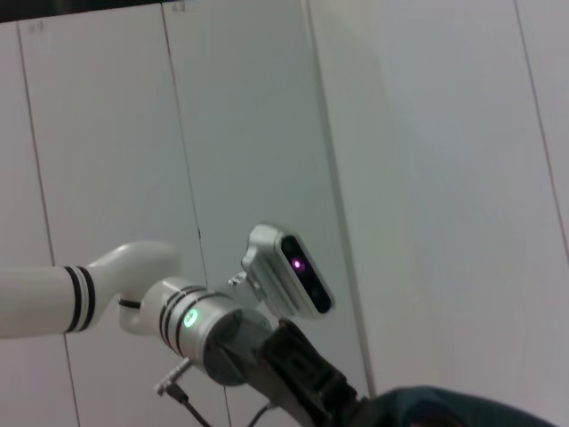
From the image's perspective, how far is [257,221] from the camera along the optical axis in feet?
4.256

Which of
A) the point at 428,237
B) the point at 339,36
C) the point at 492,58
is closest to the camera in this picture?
the point at 492,58

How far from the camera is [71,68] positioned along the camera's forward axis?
1.289m

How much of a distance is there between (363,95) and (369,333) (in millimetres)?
513

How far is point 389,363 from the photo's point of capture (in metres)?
1.075

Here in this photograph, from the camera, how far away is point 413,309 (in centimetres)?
92.4

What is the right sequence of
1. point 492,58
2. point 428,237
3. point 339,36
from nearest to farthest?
point 492,58 → point 428,237 → point 339,36

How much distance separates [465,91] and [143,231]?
34.15 inches

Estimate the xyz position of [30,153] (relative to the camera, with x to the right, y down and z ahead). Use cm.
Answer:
(-61.8, -14.7, 129.4)

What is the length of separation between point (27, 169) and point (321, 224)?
0.714 meters

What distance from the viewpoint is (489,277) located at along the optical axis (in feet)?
2.264

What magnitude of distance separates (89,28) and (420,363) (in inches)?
41.41

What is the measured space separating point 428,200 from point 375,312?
38.1 cm

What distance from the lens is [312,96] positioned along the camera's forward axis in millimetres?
1290

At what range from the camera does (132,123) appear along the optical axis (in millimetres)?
1292

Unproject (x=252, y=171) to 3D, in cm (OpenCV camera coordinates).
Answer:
(-9.3, -10.6, 129.5)

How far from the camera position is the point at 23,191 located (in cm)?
129.7

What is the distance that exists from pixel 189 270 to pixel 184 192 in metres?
0.190

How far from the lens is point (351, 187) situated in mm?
1146

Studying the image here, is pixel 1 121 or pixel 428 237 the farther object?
pixel 1 121

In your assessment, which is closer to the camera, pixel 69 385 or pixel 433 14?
pixel 433 14

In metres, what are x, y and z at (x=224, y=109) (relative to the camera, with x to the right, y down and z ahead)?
(-0.158, -0.253, 1.292)
